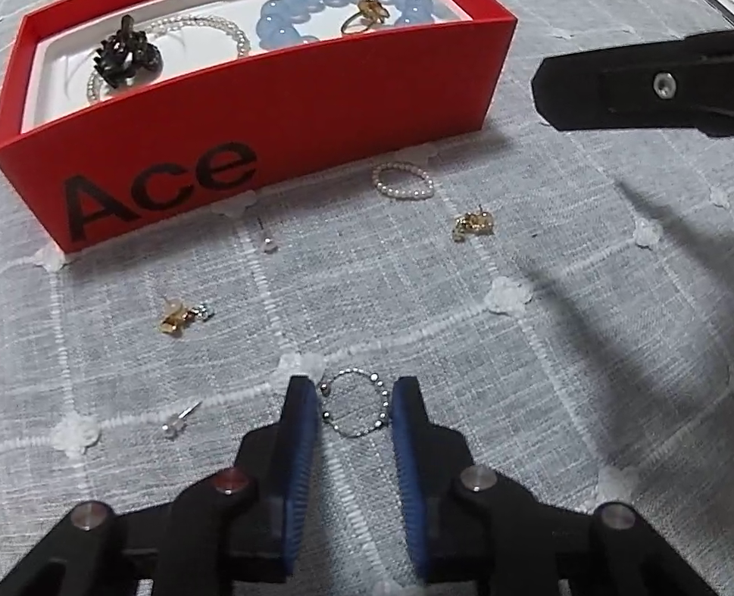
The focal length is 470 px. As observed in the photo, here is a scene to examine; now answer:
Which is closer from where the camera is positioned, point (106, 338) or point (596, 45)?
point (106, 338)

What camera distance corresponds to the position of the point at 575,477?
0.389 feet

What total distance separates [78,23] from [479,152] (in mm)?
181

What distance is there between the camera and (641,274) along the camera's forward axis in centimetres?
15.3

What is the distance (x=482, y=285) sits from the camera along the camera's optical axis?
0.15 metres

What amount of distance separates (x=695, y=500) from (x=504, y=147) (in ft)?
0.50

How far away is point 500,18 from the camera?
135mm

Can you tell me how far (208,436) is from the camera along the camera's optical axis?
120 millimetres

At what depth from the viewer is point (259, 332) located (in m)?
0.14

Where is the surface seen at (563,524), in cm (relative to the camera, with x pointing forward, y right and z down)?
(6.9, 3.4, 3.9)

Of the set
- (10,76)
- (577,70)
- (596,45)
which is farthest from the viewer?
(596,45)

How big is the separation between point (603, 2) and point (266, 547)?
15.62 inches

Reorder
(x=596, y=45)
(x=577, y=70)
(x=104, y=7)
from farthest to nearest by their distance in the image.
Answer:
1. (x=596, y=45)
2. (x=104, y=7)
3. (x=577, y=70)

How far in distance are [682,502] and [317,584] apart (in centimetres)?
11.3

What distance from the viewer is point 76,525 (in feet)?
0.21

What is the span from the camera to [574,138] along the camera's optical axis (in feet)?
0.61

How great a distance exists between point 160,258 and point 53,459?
7.6 cm

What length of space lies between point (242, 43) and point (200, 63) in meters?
0.02

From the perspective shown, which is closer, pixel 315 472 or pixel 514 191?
pixel 315 472

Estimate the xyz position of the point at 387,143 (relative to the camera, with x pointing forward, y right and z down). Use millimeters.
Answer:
(171, 8, -59)

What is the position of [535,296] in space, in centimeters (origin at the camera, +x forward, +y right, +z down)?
(14.7, 5.5, 0.0)

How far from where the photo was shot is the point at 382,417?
0.413 ft
